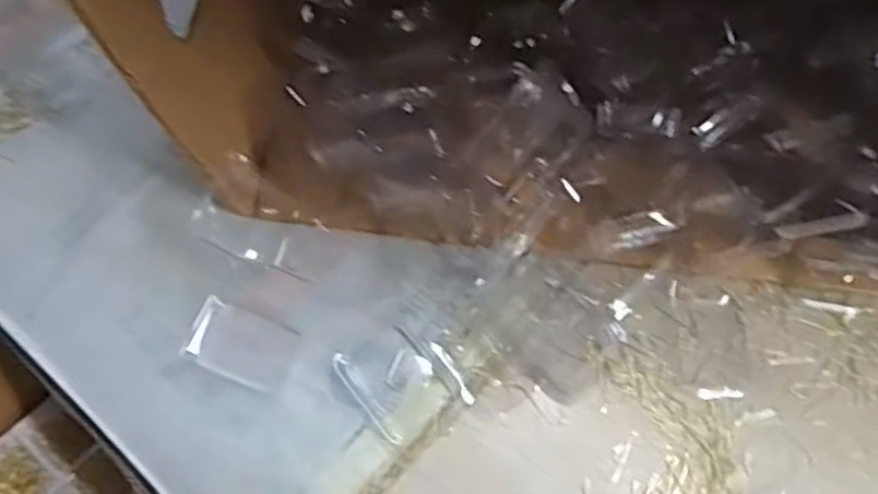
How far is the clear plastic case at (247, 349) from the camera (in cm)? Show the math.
Edge pixels: (192, 324), (289, 366)
Physical size ≈ 7.7 cm
Apparent size = √((289 - 192)² + (366 - 324)²) = 106 px
Focal length ≈ 750 px
Depth = focal length · physical size / apparent size = 750 · 7.7 / 106 = 54.5 cm
